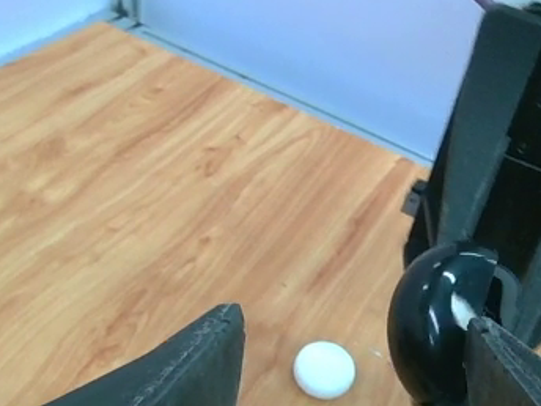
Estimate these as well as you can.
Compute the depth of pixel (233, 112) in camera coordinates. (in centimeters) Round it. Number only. 76
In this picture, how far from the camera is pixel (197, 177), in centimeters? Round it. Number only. 66
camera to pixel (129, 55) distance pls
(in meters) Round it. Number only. 0.82
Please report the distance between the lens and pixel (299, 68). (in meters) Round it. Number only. 0.87
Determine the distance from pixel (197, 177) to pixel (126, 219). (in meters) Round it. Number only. 0.10
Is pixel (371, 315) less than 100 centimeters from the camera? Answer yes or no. Yes.
